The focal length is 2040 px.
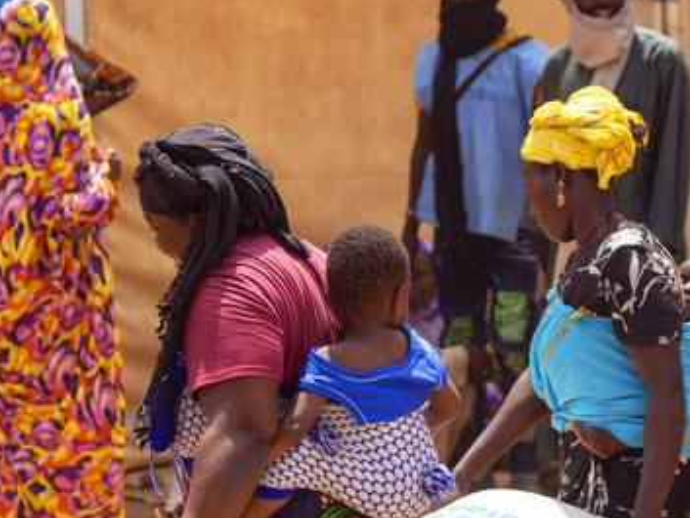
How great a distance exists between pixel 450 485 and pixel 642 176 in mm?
3638

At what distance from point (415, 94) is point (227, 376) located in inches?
201

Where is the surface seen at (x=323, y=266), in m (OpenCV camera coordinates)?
(-0.04, 0.01, 3.69)

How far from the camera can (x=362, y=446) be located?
3.56 m

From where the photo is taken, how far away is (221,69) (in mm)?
8905

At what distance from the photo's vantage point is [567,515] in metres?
4.10

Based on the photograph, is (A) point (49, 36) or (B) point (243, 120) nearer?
(A) point (49, 36)

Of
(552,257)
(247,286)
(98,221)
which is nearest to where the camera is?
(247,286)

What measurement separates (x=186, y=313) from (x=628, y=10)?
13.7 feet

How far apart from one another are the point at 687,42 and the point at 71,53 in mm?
2973

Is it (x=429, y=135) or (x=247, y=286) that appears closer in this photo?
(x=247, y=286)

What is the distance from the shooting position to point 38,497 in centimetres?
667

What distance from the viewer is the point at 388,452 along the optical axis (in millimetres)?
3578

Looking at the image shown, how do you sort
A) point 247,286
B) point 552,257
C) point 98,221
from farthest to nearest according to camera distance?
point 552,257 → point 98,221 → point 247,286

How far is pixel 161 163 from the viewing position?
141 inches

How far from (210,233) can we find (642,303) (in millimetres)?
974

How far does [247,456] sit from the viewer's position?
11.2 ft

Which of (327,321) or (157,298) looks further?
(157,298)

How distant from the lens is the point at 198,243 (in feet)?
11.7

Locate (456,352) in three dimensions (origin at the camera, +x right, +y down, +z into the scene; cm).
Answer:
(44, 37, 815)

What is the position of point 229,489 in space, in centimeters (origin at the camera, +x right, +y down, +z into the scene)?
(-19, 38, 340)

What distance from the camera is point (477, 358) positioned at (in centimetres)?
822

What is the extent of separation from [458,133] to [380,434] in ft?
15.7
